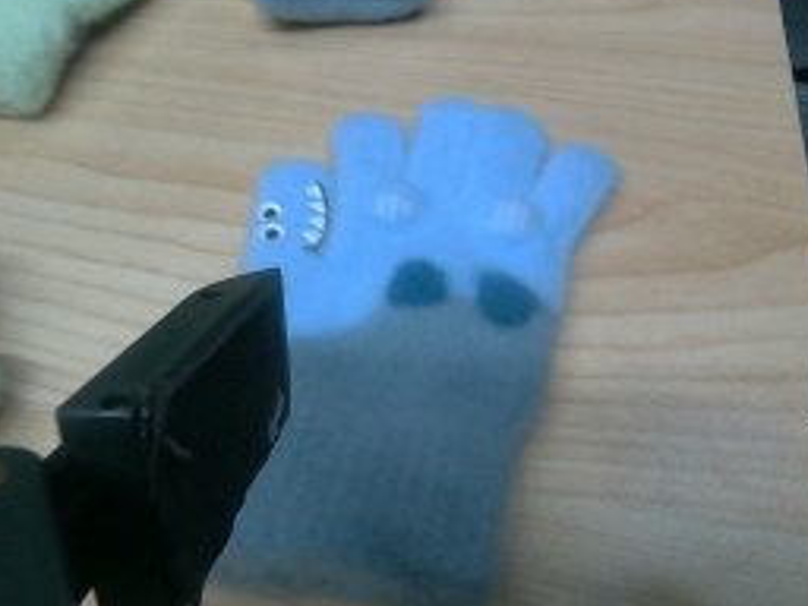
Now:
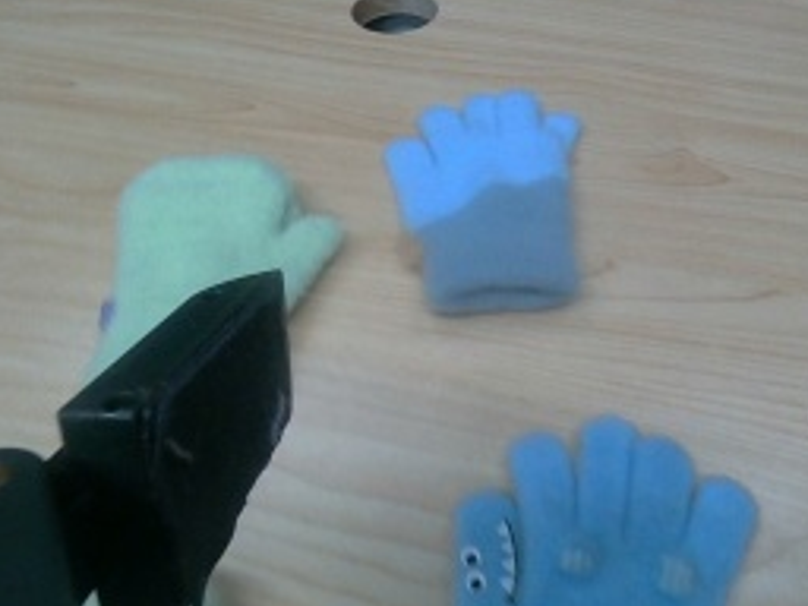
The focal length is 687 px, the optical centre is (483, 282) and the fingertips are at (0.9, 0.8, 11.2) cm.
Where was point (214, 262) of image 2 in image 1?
out of view
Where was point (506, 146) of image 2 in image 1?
out of view
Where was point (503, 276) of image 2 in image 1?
out of view
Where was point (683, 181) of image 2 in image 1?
out of view
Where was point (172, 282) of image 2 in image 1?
out of view
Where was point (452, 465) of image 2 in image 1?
[270, 151]
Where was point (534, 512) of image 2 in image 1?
[353, 173]
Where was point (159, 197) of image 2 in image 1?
out of view
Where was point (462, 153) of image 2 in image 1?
out of view
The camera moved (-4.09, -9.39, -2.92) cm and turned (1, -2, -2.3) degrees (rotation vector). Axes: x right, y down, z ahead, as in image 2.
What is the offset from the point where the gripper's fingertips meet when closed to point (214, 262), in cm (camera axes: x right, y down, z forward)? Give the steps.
Same point in image 1: out of view, so can't triangulate
Estimated depth: about 24.9 cm
Right of the camera = (x - centre x) * depth / focal length = (214 - 483) * 24.9 / 687 = -9.7 cm
Down from the camera = (y - centre y) * depth / focal length = (262 - 282) * 24.9 / 687 = -0.7 cm
Offset = (right, down, depth) - fingertips = (-9.7, -0.7, 24.9) - (0.9, 0.8, 11.2) = (-10.6, -1.5, 13.7) cm
Would the fingertips close on that exact spot? no
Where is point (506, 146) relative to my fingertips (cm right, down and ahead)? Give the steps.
Same point in image 1: out of view, so can't triangulate
Estimated depth: about 30.1 cm
Right of the camera = (x - centre x) * depth / focal length = (506 - 483) * 30.1 / 687 = 1.0 cm
Down from the camera = (y - centre y) * depth / focal length = (146 - 282) * 30.1 / 687 = -6.0 cm
Offset = (right, down, depth) - fingertips = (1.0, -6.0, 30.1) - (0.9, 0.8, 11.2) = (0.1, -6.8, 18.9) cm
Would the fingertips close on that exact spot? no
